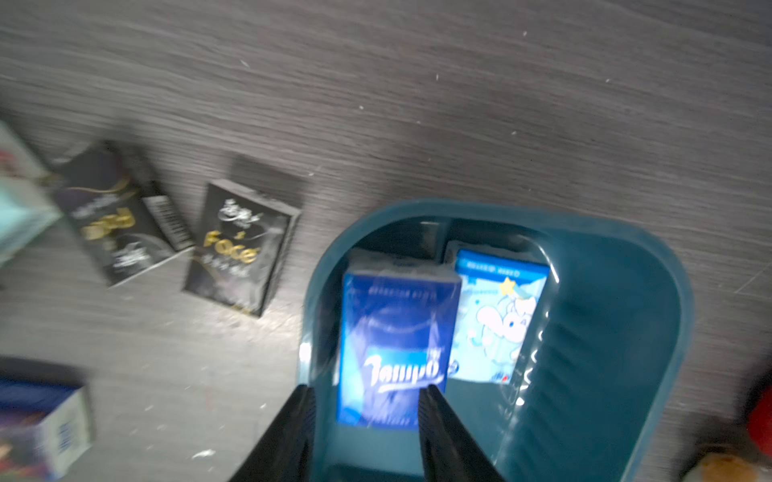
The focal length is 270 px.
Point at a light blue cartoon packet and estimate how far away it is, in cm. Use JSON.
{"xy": [497, 317], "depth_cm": 14.9}
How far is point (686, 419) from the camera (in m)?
0.20
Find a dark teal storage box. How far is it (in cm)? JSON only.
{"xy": [626, 333], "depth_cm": 13.4}
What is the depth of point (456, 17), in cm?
14.5
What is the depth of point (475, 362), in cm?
15.5
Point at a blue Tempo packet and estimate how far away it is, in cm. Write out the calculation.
Position in the image: (397, 333)
Edge pixels: (340, 335), (450, 352)
Size in pixels = sqrt((450 - 340)**2 + (352 - 335)**2) = 111 px
Actual size ~ 5.0 cm
Distance from the camera = focal length * actual size / size in pixels = 270 * 5.0 / 111 = 12.2 cm
